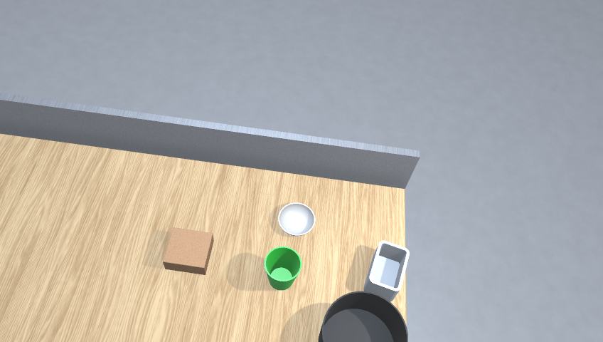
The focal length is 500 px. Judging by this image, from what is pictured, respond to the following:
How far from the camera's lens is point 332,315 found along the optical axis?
1087 mm

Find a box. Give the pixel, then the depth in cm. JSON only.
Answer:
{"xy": [188, 251], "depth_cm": 110.4}

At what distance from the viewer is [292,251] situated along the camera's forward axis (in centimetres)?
108.3

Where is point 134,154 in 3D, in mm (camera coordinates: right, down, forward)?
(-424, -43, 1283)

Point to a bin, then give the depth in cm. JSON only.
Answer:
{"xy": [387, 270], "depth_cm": 116.0}

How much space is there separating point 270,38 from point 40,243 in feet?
5.78

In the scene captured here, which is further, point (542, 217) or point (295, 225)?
point (542, 217)

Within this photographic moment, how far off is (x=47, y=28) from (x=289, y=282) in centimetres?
213.2

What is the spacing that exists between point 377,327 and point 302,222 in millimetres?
294

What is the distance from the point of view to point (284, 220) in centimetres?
120.7

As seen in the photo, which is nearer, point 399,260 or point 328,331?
point 328,331

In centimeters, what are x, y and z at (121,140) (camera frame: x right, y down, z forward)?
(-46.4, -7.8, 129.8)

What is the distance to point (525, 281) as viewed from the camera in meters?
1.96

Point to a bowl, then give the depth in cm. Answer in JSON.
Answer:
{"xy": [296, 219], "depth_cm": 121.3}

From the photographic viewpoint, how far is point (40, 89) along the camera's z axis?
2.29 m

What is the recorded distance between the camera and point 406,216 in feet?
6.82

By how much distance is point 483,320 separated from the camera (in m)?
1.86

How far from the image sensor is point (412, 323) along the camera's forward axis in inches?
72.06

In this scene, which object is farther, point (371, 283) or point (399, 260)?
point (399, 260)

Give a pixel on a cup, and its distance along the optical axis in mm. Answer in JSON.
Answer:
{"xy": [282, 267], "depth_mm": 1140}

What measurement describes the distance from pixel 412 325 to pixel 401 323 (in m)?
0.88
